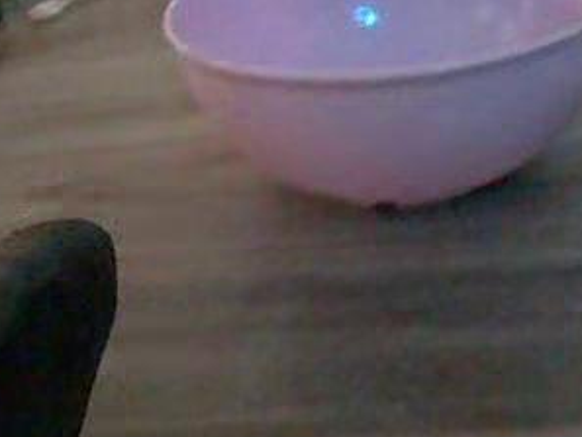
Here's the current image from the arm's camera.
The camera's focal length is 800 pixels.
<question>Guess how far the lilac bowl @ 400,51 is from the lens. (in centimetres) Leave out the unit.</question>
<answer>30.1</answer>
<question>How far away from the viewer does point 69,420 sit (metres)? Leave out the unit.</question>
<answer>0.087</answer>
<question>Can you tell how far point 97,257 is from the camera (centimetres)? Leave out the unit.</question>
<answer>9.8</answer>
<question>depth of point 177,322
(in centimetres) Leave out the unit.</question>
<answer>23.1</answer>
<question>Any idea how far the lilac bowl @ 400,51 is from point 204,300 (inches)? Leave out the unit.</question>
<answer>5.0</answer>
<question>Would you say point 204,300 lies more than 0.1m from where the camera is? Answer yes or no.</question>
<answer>yes</answer>
